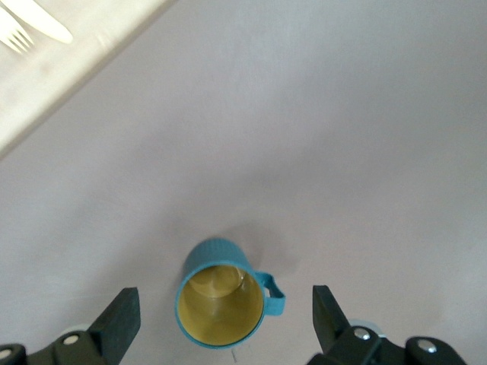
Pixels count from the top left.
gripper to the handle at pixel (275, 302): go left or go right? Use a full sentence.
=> From the hand's current position, the handle at pixel (275, 302) is to the right.
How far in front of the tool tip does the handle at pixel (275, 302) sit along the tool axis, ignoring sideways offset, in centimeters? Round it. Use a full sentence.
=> The forward distance from the fingertips along the tool axis to the handle at pixel (275, 302) is 11 centimeters.
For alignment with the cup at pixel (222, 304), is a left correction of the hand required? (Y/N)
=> Y
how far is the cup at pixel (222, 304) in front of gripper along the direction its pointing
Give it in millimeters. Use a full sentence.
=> Along the gripper's pointing direction, the cup at pixel (222, 304) lies ahead of the fingertips by 169 millimeters.
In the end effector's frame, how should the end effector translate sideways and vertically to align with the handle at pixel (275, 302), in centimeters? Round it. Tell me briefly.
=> You'd move 4 centimeters to the right and 7 centimeters down.
